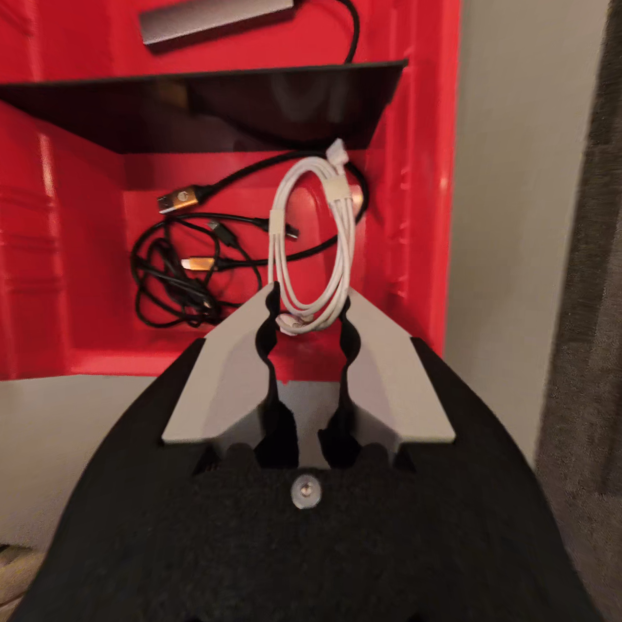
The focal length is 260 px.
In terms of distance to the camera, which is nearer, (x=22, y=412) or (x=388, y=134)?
(x=388, y=134)

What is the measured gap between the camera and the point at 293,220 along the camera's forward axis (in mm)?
190

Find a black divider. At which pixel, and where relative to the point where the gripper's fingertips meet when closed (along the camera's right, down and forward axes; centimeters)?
(201, 101), offset (-5.3, -8.9, -2.2)

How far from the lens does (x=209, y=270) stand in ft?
0.629

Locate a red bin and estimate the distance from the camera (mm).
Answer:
(427, 201), 96 mm

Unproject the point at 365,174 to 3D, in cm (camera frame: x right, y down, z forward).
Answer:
(3.8, -9.4, 18.0)

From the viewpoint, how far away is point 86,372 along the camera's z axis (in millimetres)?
162

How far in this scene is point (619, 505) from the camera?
2.813 ft

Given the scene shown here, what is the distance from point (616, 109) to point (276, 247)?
118.6 cm

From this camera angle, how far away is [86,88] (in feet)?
0.397

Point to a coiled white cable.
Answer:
(343, 235)

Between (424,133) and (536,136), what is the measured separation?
141 millimetres

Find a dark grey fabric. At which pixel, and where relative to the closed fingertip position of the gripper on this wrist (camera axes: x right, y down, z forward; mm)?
[589,303], offset (850, -9, 645)

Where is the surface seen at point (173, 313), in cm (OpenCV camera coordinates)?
(-10.7, 0.2, 20.3)

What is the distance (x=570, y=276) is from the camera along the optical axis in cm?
79.3

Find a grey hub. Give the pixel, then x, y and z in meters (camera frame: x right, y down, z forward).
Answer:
(215, 23), at (-0.063, -0.190, 0.173)

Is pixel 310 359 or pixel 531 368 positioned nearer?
pixel 310 359

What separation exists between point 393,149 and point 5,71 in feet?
0.647

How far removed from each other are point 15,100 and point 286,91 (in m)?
0.136

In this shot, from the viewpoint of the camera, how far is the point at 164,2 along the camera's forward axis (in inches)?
7.11

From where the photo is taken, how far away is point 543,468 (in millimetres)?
868

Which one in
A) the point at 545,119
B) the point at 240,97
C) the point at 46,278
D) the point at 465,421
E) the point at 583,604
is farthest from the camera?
the point at 545,119
